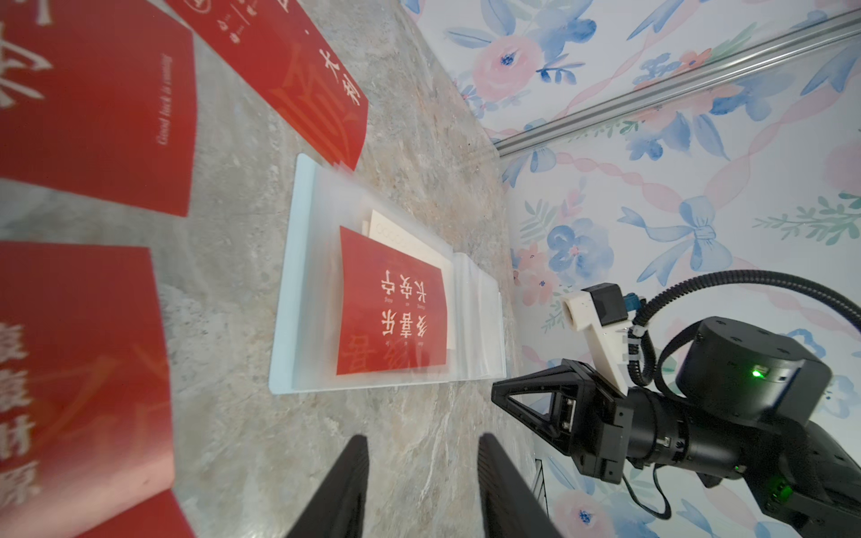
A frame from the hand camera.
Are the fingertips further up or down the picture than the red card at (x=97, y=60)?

In the picture, the fingertips appear further down.

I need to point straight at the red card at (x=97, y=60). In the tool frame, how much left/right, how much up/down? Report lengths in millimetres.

In the tool frame, pointing the fingers straight at the red card at (x=97, y=60) calls for a shift of 127 millimetres to the left and 105 millimetres up.

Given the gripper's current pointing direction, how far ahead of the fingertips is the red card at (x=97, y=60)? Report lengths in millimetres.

Only counting the approach direction, the red card at (x=97, y=60) is forward of the fingertip plane by 77 millimetres.

